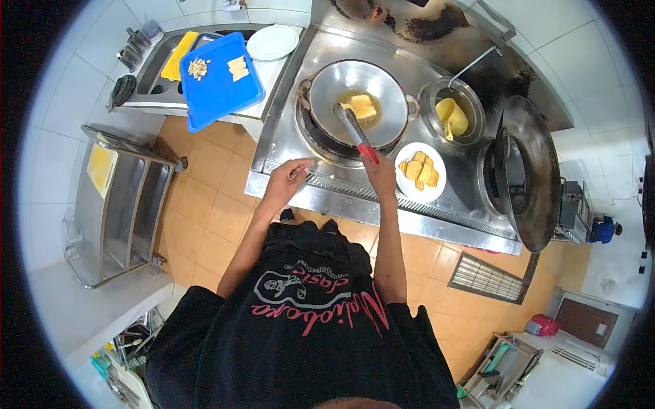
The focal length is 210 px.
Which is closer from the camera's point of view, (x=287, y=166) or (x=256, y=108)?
(x=287, y=166)

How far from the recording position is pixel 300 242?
0.472m

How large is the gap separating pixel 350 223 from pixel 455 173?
77.4cm

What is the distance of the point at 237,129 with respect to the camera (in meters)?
1.323

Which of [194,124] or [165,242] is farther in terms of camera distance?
[165,242]

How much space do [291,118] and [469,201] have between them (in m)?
0.817

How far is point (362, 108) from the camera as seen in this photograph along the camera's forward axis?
673mm

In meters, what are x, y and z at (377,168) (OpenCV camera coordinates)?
(0.089, -0.082, 0.478)

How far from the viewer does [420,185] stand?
0.729m

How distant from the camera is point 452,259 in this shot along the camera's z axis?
1604mm

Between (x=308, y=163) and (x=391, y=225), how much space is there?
238mm

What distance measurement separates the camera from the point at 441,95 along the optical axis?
78.0cm

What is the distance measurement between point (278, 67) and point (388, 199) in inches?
26.79

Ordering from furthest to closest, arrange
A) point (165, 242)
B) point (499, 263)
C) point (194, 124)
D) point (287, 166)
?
point (499, 263) > point (165, 242) > point (194, 124) > point (287, 166)

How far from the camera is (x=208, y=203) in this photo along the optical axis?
4.194ft

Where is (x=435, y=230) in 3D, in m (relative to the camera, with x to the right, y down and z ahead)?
(0.359, 0.101, 0.725)

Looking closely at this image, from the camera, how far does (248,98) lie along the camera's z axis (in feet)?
2.181

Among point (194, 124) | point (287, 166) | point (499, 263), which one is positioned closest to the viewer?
point (287, 166)

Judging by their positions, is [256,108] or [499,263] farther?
[499,263]

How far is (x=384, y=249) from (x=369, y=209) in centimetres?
25.0

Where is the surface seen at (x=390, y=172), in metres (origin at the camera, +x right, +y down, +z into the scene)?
(0.120, -0.075, 0.485)

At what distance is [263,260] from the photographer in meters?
0.380

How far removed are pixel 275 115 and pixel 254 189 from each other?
10.21 inches
